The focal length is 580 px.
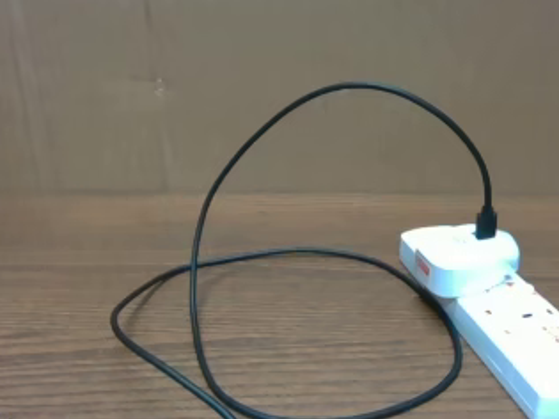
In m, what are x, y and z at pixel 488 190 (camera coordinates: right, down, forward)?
(0.147, -0.013, 0.401)

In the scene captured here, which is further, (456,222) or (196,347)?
(456,222)

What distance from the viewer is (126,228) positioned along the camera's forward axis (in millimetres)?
570

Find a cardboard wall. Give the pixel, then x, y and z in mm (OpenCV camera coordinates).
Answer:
[297,23], at (18, -183, 571)

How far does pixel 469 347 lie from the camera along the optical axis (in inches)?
15.29

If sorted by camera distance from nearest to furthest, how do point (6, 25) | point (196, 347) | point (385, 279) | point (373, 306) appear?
1. point (196, 347)
2. point (373, 306)
3. point (385, 279)
4. point (6, 25)

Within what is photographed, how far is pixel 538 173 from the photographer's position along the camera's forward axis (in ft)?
2.01

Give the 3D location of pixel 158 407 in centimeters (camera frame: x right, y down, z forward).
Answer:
(-7.3, 12.0, 34.8)

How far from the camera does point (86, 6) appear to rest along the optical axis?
58.1 cm

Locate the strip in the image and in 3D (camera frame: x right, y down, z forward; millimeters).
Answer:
(520, 327), at (156, 76, 366)

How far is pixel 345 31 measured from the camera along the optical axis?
0.57m

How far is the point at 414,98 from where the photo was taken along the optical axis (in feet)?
1.21

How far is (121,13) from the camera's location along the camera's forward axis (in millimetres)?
581

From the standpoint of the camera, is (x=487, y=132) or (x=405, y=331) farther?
(x=487, y=132)

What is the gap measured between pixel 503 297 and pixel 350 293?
4.52 inches

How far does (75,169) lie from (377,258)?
1.180 feet

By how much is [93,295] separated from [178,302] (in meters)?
0.07

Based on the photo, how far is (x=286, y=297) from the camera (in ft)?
1.48

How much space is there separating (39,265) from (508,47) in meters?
0.49
